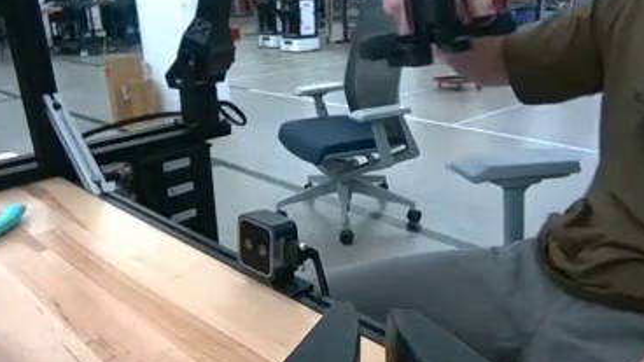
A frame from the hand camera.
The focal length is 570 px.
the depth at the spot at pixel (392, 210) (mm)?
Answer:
around 2321 millimetres
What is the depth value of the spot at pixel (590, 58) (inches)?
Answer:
around 23.8 inches
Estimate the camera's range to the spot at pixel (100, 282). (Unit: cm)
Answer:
around 49.0 centimetres
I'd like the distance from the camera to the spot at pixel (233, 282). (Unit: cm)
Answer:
around 48.7 centimetres
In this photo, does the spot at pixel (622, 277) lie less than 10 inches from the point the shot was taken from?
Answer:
no
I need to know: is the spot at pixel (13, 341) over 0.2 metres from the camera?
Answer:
yes
